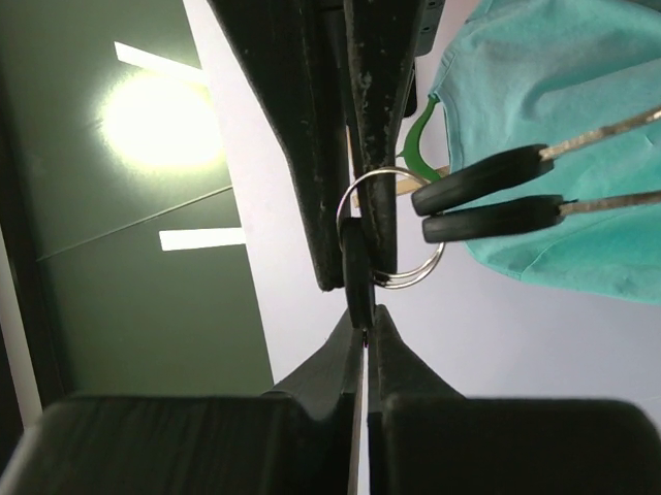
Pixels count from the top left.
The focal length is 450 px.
1. How much extra distance from the camera does the spot at (144, 158) have compared with the spot at (596, 378) in cm?
about 64.9 centimeters
2. How much extra distance from the camera does the spot at (155, 161) have compared with the spot at (421, 128) in cm?
about 63.2 centimeters
3. How much extra distance from the camera does the spot at (237, 375) have compared with the spot at (228, 121) in cm?
about 20.3 centimeters
4. i need the depth for the spot at (311, 342)
[cm]
about 89.8 centimeters
